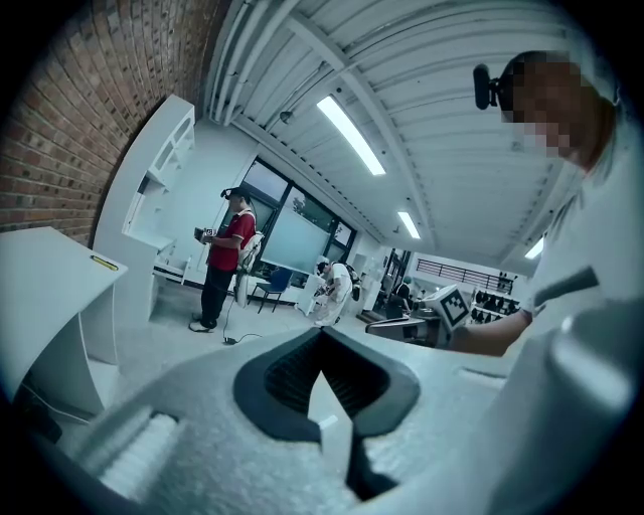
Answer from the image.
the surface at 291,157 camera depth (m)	2.53
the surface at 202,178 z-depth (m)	1.79
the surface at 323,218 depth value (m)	3.83
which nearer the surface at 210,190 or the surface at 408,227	surface at 210,190
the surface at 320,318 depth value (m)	2.85
